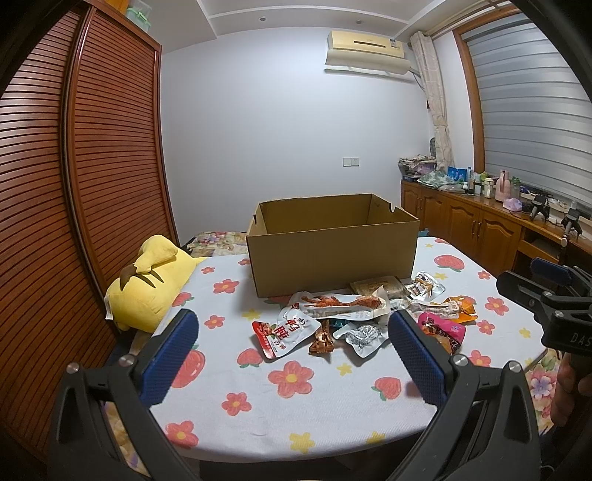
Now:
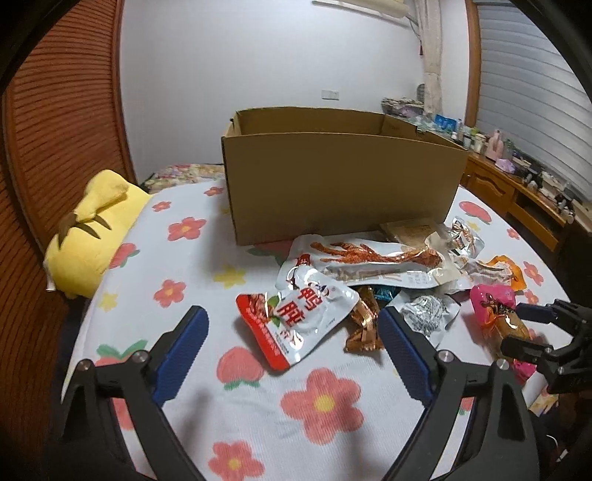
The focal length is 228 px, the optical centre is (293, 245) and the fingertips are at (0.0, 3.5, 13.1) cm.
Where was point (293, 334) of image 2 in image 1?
[281, 343]
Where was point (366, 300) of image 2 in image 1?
[324, 326]
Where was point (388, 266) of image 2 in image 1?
[343, 308]
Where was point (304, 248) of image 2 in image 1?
[297, 299]
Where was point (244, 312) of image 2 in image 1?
[256, 330]
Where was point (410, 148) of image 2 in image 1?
[375, 230]
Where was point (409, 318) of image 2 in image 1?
[349, 337]
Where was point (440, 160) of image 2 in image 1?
[399, 234]
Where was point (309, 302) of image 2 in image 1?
[291, 326]
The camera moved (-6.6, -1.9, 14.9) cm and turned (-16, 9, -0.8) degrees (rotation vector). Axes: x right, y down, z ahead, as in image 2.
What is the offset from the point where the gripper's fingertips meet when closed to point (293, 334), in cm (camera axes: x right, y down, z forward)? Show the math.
Match in image 1: (281, 343)
Lens distortion: too large to triangulate
Depth ≈ 16.7 cm
Right of the camera ≈ 0.0 cm
Down from the camera ≈ 6.9 cm
Offset = (right, down, depth) - fingertips = (0.0, 6.9, 16.7) - (0.0, 3.5, 13.1) = (0.0, 3.4, 3.6) cm
Is that point where the fingertips would close? no
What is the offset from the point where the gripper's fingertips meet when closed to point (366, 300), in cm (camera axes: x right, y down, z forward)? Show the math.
Match in image 1: (324, 326)
Lens distortion: small
Without the rotation = (324, 326) rotated by (16, -9, 0.8) degrees = (286, 259)
Disparity in x = 286 - 366 = -80 px
Pixels from centre = 286 - 293 = -7 px
Depth = (focal length × move right - pixels from centre × move ahead) / disparity = (228 × (-6.6) - (-7) × 14.9) / (-80) = (-1504.8 - (-104.3)) / (-80) = -1400.5 / (-80) = 17.5 cm
Right of the camera ≈ 5.9 cm
Down from the camera ≈ 4.5 cm
Offset = (right, down, depth) - fingertips = (5.9, 4.5, 17.5) - (0.0, 3.5, 13.1) = (5.9, 1.0, 4.4) cm
Is that point where the fingertips would close? no
